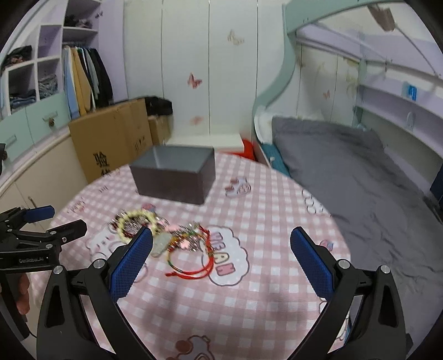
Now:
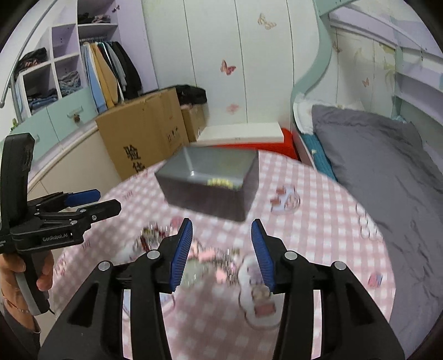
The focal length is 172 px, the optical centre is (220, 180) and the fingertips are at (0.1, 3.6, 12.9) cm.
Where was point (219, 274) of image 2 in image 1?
[183, 243]
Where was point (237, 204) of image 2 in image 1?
[197, 191]
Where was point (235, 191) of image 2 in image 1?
[195, 182]
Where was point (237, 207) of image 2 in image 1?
[197, 194]
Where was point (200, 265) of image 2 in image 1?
[167, 237]
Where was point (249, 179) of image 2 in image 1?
[207, 173]
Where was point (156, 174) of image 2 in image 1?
[131, 167]
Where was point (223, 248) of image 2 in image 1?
[186, 224]
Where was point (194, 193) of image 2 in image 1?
[161, 185]
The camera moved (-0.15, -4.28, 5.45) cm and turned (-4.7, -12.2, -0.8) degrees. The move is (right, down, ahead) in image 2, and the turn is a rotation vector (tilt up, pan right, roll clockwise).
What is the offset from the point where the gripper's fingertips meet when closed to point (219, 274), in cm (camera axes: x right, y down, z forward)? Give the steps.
Same point in image 1: (183, 243)
Lens distortion: too large to triangulate
Estimated depth ≈ 18.2 cm
Right of the camera ≈ -0.1 cm
Down from the camera ≈ 11.1 cm
From the fingertips = (right, down, depth) − fingertips = (-0.1, 11.1, 18.2) − (0.1, 3.6, 12.9) = (-0.2, 7.5, 5.3) cm
Would closing now pinch that exact spot? no
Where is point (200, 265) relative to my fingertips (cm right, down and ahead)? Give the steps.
Same point in image 1: (167, 237)
Lens distortion: too large to triangulate
Estimated depth ≈ 19.4 cm
Right of the camera ≈ -2.5 cm
Down from the camera ≈ 10.6 cm
From the fingertips = (right, down, depth) − fingertips = (-2.5, 10.6, 19.4) − (0.1, 3.6, 12.9) = (-2.6, 7.0, 6.5) cm
Would closing now pinch that exact spot? no
